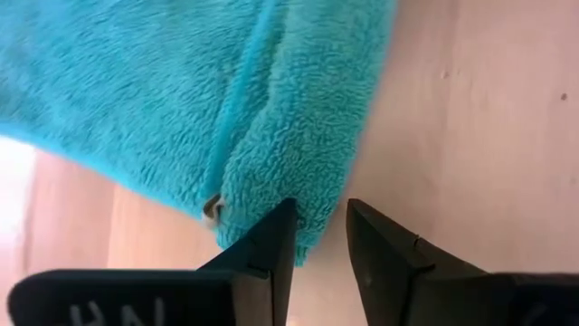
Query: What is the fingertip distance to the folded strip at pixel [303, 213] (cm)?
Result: 0.6 centimetres
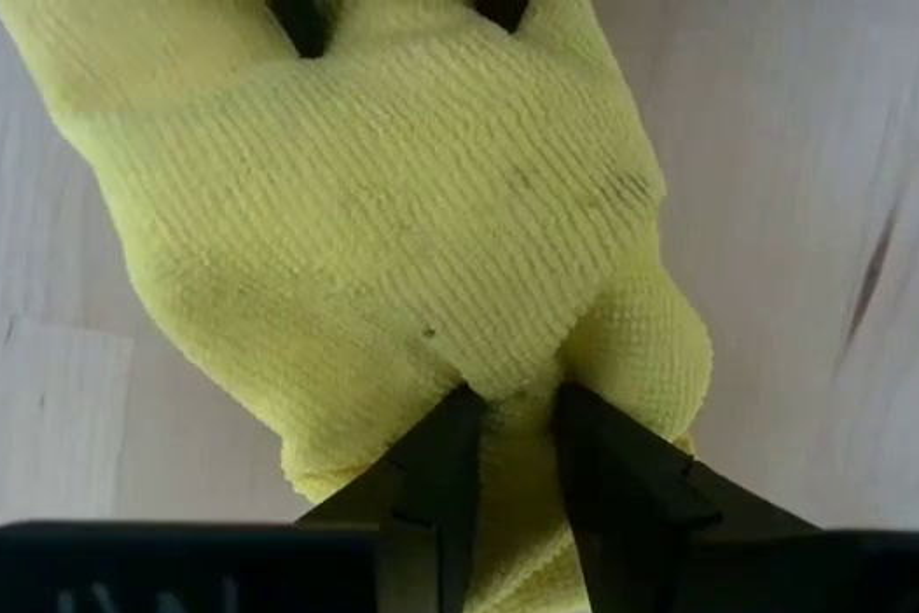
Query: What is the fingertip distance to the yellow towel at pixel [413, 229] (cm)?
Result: 4.4 centimetres
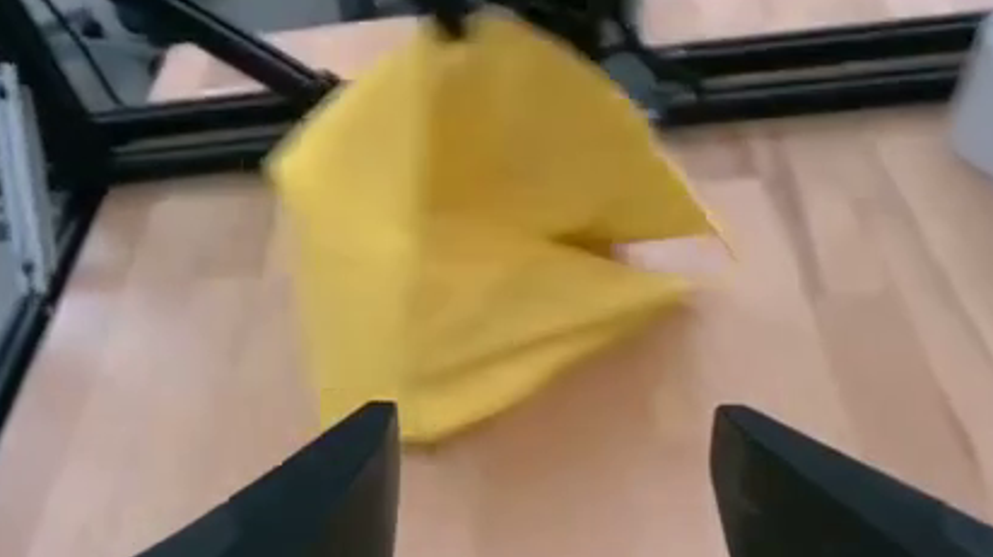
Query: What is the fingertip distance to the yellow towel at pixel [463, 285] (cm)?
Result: 28.4 centimetres
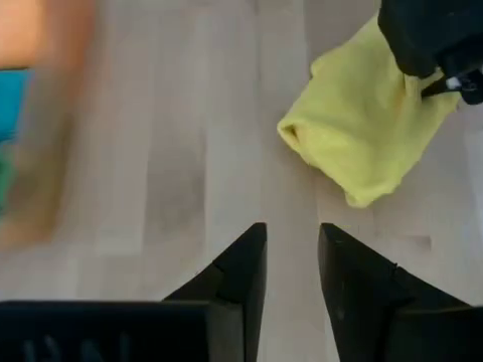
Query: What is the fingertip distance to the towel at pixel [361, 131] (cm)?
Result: 16.5 centimetres
